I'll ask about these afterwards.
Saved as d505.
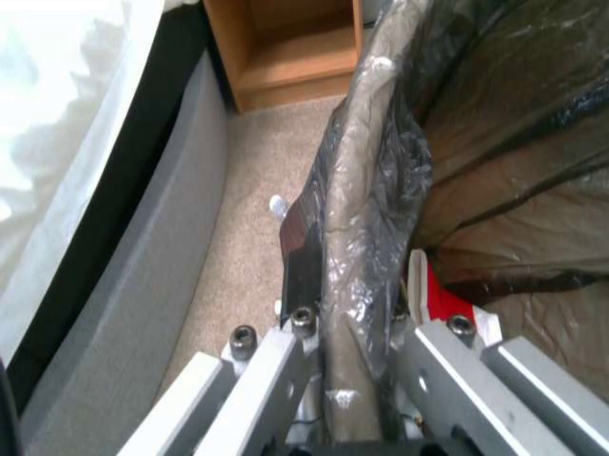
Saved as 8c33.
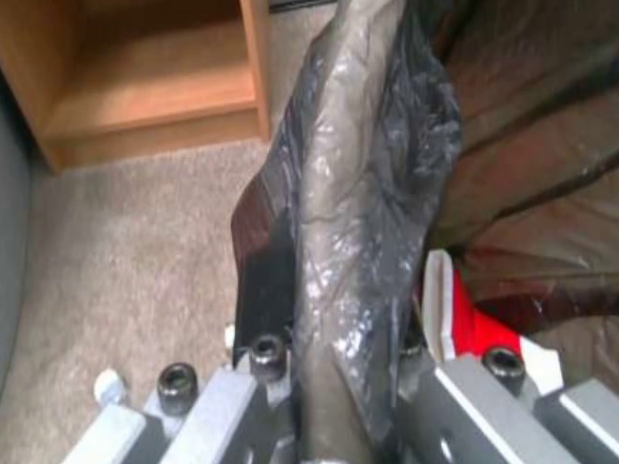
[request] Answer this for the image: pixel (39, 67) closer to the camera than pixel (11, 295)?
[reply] No
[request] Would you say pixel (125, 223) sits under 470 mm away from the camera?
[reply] No
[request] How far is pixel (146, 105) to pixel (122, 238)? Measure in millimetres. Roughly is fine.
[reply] 193 mm or so.
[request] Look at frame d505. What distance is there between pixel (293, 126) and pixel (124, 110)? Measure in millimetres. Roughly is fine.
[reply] Estimated: 541 mm.
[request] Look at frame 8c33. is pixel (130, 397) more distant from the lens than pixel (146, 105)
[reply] No
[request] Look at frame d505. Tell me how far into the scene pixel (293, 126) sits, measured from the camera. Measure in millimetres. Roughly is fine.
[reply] Somewhere near 951 mm.
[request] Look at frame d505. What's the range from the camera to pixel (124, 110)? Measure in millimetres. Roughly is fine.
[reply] Somewhere near 479 mm.
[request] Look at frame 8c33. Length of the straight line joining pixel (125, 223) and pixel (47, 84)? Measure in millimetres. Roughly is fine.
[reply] Straight line: 263 mm.
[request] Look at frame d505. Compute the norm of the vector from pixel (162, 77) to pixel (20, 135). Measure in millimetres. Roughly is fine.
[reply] About 378 mm apart.
